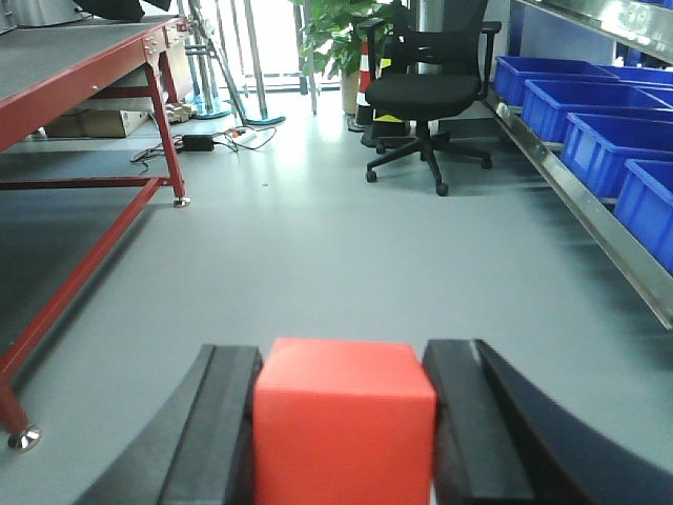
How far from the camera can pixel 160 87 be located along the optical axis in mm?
2187

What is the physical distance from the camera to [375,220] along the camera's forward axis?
2.202m

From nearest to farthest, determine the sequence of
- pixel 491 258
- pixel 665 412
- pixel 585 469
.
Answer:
pixel 585 469 < pixel 665 412 < pixel 491 258

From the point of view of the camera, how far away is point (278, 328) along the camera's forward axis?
1639 mm

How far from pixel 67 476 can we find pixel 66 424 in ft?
0.552

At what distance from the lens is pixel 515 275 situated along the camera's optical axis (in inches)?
71.52

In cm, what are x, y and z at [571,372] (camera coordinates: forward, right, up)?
(142.1, 64.4, -38.3)

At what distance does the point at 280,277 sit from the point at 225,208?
64.4 cm

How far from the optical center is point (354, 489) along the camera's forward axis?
0.089 meters

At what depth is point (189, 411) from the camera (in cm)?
8.8

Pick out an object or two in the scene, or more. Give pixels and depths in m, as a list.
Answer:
- magnetic block (344, 422): 0.088 m

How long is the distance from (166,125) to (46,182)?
2.219 feet

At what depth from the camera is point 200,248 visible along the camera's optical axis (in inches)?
82.09

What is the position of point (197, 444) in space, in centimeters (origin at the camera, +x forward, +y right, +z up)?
(8.0, -2.1, -3.3)

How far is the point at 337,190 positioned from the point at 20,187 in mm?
1481

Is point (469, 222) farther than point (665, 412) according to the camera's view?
Yes

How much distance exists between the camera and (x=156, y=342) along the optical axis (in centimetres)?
161.3

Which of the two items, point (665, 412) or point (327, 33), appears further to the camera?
point (327, 33)
